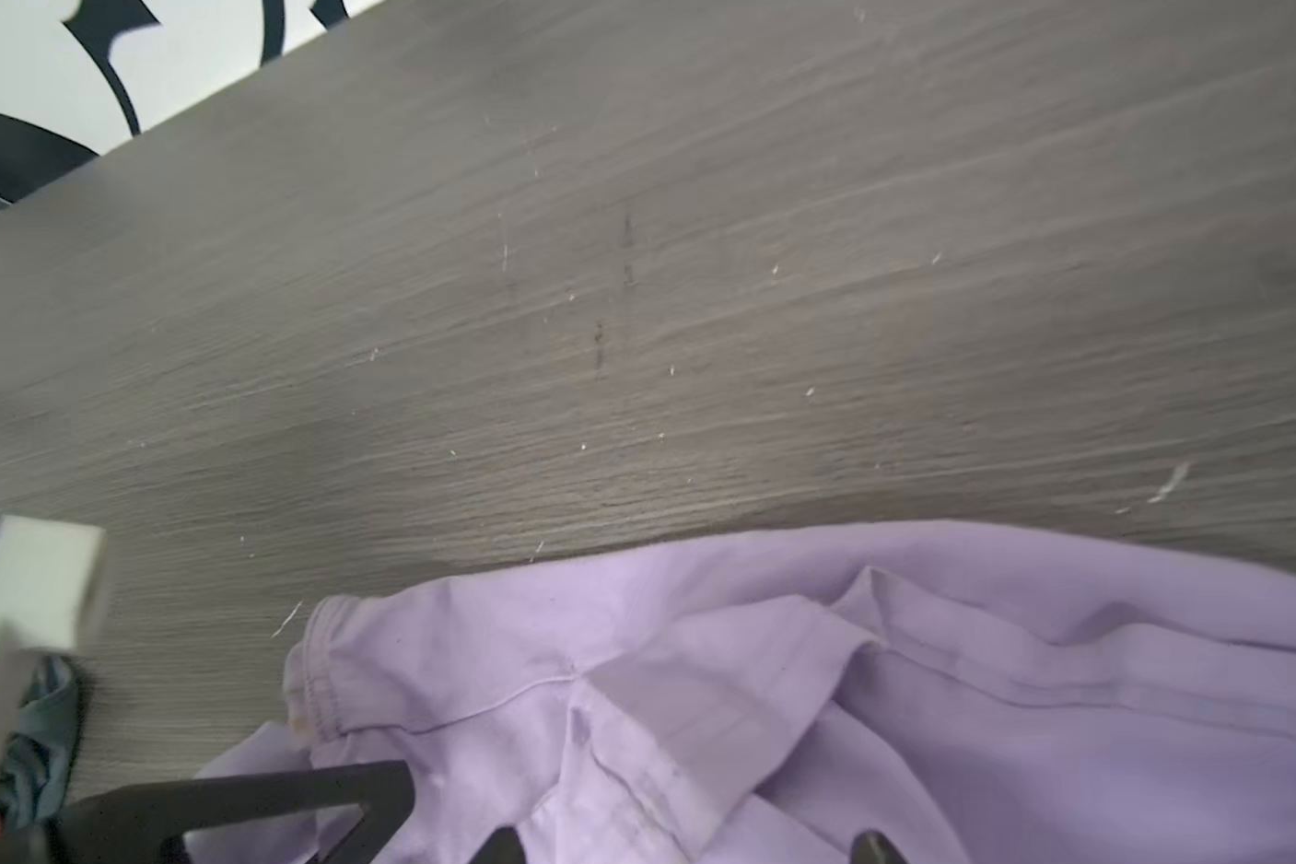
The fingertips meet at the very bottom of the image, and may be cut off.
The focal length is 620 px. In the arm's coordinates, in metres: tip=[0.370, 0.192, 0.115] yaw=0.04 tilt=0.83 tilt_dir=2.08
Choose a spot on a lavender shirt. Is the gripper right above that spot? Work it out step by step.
Lavender shirt: at (1245, 798)
Where the gripper would land: (834, 772)
Gap right in the picture ≈ 0.096 m
Gap up in the picture ≈ -0.001 m
Picture right, in the arm's axes = (cos(yaw), sin(yaw)) = (cos(0.04), sin(0.04)) = (0.999, 0.040)
Picture up, in the arm's axes = (-sin(yaw), cos(yaw)) = (-0.040, 0.999)
Move = gap right × picture right + gap up × picture up = 0.096 × (0.999, 0.040) + (-0.001) × (-0.040, 0.999) = (0.096, 0.003) m
Goal = tip + move = (0.370, 0.192) + (0.096, 0.003) = (0.466, 0.195) m
Length of the move = √(0.096² + 0.003²) = 0.096 m
Lined up (within 0.02 m)? 0.096 ≥ 0.02, so no
